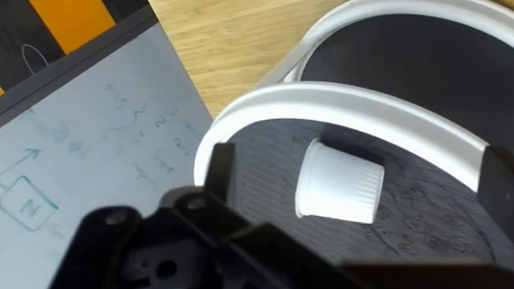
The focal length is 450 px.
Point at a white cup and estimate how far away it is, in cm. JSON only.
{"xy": [341, 182], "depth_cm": 26.0}
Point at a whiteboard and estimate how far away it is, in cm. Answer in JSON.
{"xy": [67, 177], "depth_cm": 95.4}
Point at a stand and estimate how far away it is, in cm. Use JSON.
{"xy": [374, 105], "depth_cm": 25.8}
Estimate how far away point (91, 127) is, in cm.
101.3
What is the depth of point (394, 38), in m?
0.40
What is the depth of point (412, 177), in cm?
27.1
